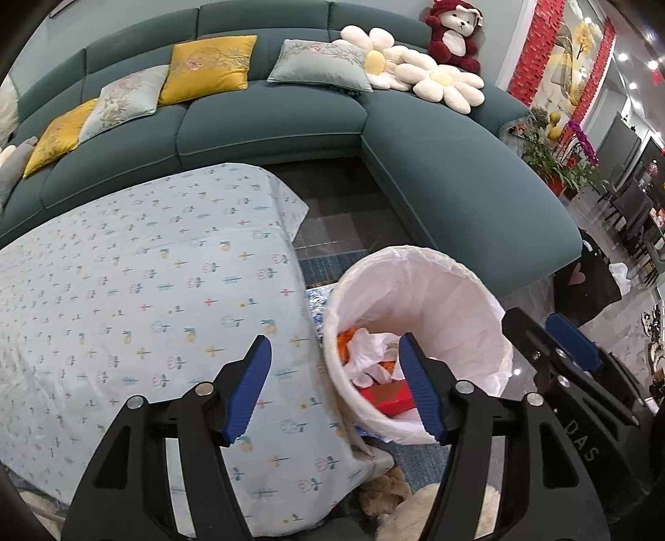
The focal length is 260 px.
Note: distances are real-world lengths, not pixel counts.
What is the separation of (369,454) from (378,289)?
9.17 inches

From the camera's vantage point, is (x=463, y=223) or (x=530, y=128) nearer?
(x=463, y=223)

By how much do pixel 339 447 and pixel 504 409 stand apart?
205 mm

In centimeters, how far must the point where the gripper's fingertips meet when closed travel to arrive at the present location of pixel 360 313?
28.6

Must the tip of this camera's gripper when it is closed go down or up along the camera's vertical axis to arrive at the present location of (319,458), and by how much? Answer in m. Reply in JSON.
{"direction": "down", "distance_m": 0.152}

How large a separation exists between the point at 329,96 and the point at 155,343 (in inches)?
38.38

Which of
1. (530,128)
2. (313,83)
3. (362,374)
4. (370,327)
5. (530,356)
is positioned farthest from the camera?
(530,128)

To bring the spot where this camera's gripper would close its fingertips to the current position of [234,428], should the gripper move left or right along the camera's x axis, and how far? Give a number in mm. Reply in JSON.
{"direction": "left", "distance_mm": 31}

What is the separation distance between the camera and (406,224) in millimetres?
764

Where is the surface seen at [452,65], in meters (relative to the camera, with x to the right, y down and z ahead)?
(0.763, -1.312, 1.116)

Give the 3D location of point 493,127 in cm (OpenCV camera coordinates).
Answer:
(84.7, -75.6, 100.4)

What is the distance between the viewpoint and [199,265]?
311 millimetres

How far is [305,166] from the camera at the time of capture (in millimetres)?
1189

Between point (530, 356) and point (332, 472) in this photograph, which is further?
point (332, 472)

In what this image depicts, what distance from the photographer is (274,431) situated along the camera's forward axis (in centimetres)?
21.5

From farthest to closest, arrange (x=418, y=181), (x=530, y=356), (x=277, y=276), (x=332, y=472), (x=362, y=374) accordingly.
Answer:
(x=418, y=181)
(x=362, y=374)
(x=277, y=276)
(x=332, y=472)
(x=530, y=356)

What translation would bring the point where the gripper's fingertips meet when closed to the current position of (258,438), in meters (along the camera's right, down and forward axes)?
(-0.074, 0.133, 0.078)

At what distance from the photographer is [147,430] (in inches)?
2.05

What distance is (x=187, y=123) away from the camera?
68.0 cm

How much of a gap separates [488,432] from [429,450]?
28.85 inches

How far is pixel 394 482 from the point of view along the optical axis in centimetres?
45.8

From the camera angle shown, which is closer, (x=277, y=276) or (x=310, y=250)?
(x=277, y=276)

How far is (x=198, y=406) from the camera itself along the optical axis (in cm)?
6.4

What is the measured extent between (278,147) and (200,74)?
515 millimetres

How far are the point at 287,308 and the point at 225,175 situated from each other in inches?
11.75

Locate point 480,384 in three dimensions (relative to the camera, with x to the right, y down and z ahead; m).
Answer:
(0.183, 0.142, 0.259)

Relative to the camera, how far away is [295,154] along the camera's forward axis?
89.0 centimetres
